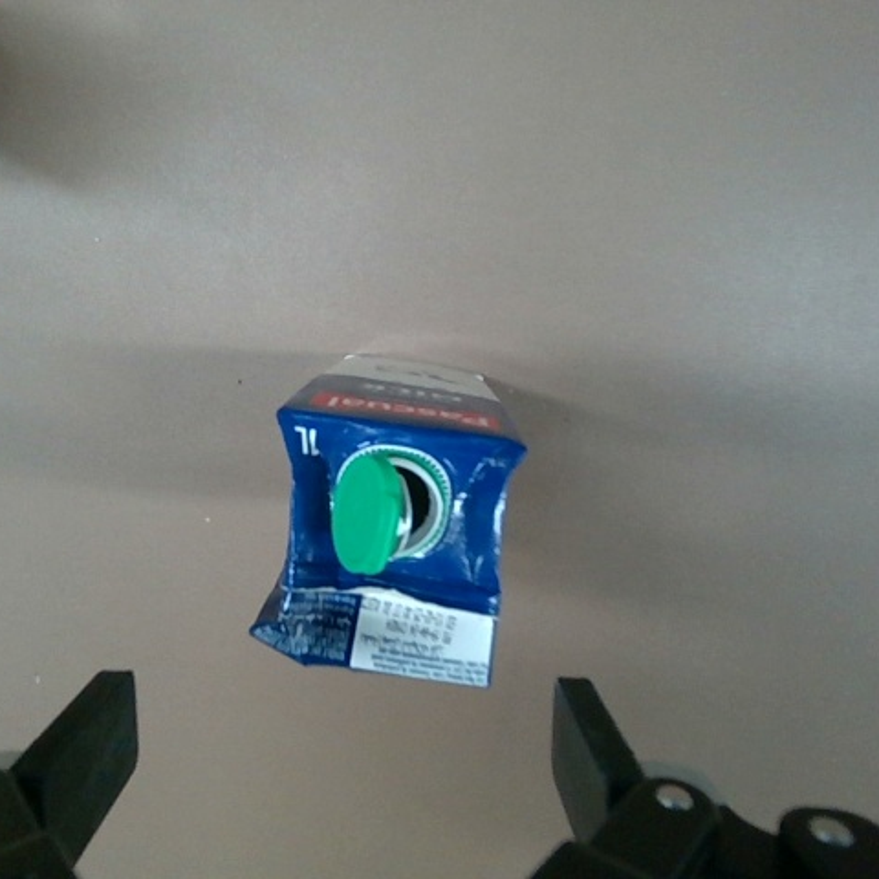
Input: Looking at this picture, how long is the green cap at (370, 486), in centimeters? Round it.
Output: ~3 cm
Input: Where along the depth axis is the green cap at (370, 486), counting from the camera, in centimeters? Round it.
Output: ~18 cm
